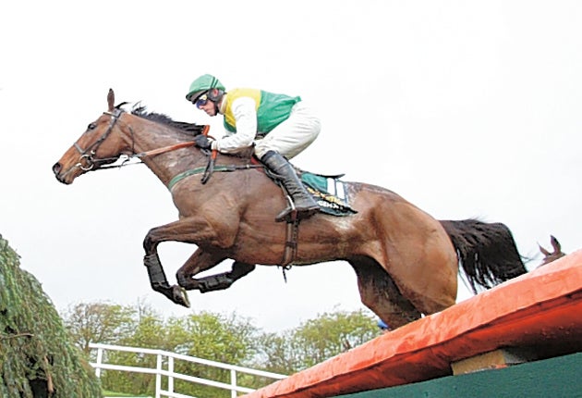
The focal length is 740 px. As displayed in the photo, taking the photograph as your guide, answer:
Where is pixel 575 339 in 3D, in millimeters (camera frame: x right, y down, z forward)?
(447, 220, 1158)

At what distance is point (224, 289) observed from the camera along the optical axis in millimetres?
4941

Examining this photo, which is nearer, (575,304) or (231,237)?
(575,304)

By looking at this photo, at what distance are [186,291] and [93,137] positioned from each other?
1.25 metres

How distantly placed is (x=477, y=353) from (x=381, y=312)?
12.6 ft

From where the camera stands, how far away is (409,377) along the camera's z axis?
1512mm

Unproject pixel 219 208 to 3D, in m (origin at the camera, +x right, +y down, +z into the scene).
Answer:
(-0.44, 0.06, 4.54)

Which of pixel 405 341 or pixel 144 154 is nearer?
pixel 405 341

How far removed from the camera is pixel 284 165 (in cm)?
472

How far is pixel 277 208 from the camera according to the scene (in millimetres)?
4629

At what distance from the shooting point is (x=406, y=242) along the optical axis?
4.83m

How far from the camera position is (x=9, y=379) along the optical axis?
3289 millimetres

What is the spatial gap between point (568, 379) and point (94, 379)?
3560mm

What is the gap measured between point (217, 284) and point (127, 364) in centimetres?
1530

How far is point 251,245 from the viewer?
4.61 metres

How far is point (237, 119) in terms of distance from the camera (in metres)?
4.75

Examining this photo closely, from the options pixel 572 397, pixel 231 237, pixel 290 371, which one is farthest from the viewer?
pixel 290 371

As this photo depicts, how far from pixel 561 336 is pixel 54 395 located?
9.97 ft

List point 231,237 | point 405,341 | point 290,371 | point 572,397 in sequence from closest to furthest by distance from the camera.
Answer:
point 572,397 < point 405,341 < point 231,237 < point 290,371

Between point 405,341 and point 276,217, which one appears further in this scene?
point 276,217

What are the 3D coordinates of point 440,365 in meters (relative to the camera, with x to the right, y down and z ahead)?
(0.28, 0.31, 1.39)

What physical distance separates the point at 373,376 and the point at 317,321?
23460 millimetres

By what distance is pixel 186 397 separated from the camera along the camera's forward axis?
9.02m
